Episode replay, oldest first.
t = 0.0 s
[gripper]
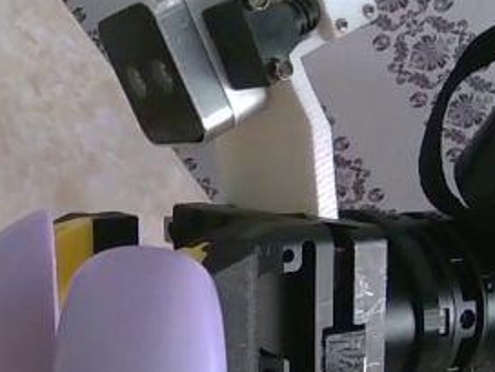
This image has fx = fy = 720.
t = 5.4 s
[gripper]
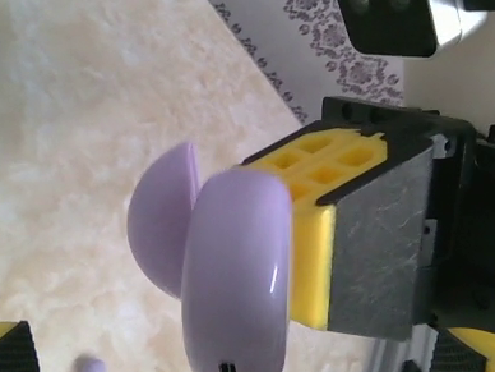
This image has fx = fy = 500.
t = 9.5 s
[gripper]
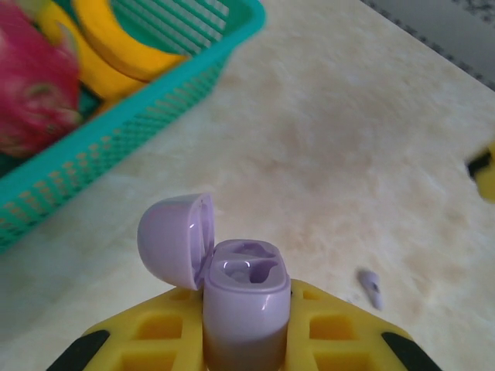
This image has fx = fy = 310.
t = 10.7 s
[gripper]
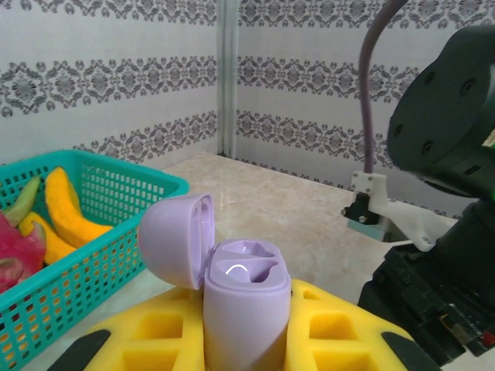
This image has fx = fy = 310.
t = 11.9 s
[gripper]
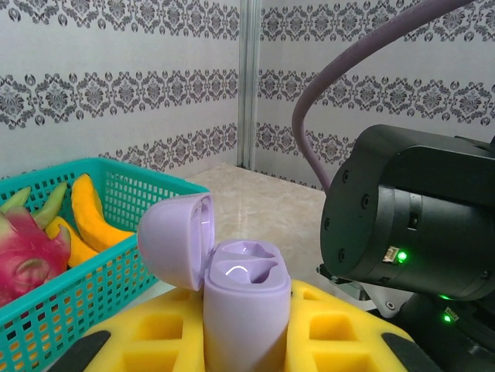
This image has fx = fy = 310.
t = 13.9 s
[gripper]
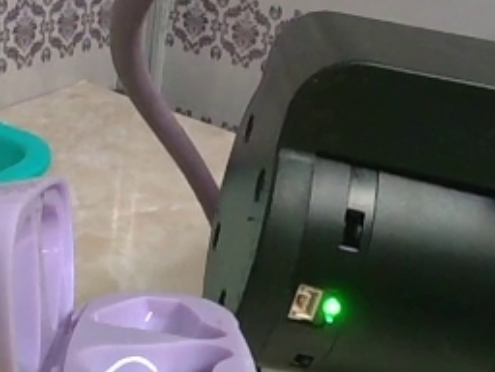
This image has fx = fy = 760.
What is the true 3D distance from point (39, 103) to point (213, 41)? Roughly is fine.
Approximately 198 mm.
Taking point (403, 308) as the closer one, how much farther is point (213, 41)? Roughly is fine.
By about 666 mm.
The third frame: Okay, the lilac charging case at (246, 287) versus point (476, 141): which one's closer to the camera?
That's the lilac charging case at (246, 287).
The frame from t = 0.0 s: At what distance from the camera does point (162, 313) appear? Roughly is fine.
Its depth is about 78 mm.
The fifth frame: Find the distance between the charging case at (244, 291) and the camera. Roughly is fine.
Roughly 62 mm.
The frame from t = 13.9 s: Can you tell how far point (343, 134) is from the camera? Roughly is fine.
It's 130 mm away.
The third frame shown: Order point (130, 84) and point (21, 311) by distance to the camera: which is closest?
It looks like point (21, 311) is nearer.
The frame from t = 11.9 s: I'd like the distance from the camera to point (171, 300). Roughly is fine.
Its depth is about 76 mm.
